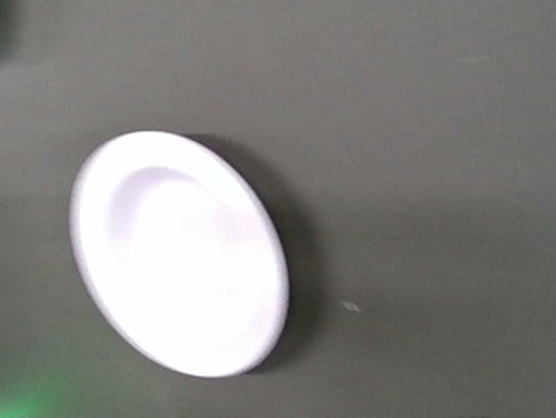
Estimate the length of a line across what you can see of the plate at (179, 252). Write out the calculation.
Physical size ≈ 22.1 cm
Edge pixels: (120, 137), (239, 373)
Size in pixels = √((239 - 120)² + (373 - 137)²) = 264 px
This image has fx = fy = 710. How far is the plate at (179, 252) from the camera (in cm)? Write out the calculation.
Depth = focal length × physical size / size in pixels = 710 × 22.1 / 264 = 59.4 cm
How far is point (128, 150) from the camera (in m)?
0.585
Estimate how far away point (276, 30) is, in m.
0.516
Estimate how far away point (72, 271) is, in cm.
72.5
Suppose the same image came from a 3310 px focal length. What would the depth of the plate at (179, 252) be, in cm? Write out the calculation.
Depth = focal length × physical size / size in pixels = 3310 × 22.1 / 264 = 277.1 cm
